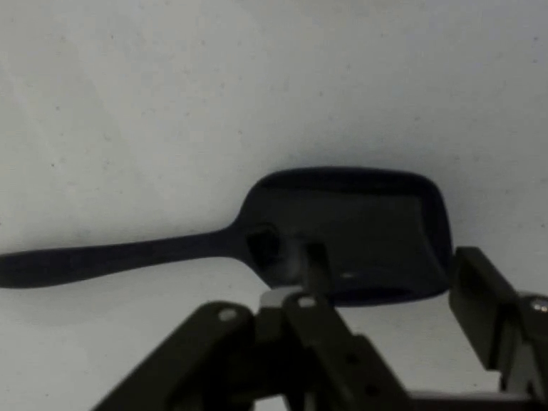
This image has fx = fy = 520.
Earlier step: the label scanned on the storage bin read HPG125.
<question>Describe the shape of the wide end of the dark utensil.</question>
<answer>Roughly rectangular with rounded corners</answer>
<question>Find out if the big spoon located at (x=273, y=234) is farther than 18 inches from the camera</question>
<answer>Nope</answer>
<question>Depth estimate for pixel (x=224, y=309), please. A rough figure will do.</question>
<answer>5 inches</answer>
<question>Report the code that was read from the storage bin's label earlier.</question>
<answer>The label on the storage bin read HPG125.</answer>
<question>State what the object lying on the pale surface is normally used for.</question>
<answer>It is normally used for scooping, stirring or serving food.</answer>
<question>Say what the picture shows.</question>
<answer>A black utensil with a wide head and a slender handle lies on a pale, speckled surface, with dark gripper fingers reaching in at the bottom.</answer>
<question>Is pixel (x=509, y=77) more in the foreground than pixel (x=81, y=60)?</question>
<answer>Yep</answer>
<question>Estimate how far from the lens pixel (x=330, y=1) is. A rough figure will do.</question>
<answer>7 inches</answer>
